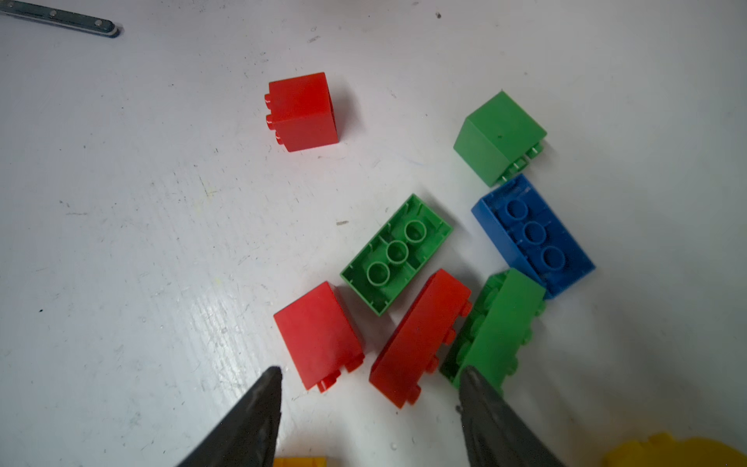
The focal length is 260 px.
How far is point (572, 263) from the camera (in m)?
0.148
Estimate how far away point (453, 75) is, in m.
0.210
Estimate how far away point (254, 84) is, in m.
0.214
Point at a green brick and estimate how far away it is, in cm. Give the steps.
Pixel: (390, 260)
Opposite edges: (359, 295), (434, 212)
Size in the image = √((434 - 359)² + (295 - 212)²) = 112 px
Real size ≈ 6.4 cm
Distance = focal length × real size / size in the image = 260 × 6.4 / 112 = 14.9 cm
